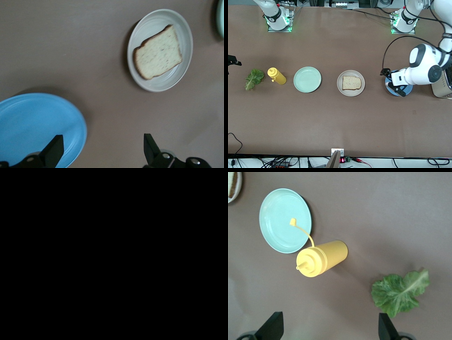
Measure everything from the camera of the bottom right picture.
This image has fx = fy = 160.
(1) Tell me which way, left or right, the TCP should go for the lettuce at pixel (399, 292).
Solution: From what I can see, right.
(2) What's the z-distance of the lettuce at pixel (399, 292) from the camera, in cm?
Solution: The camera is 42.9 centimetres from the lettuce at pixel (399, 292).
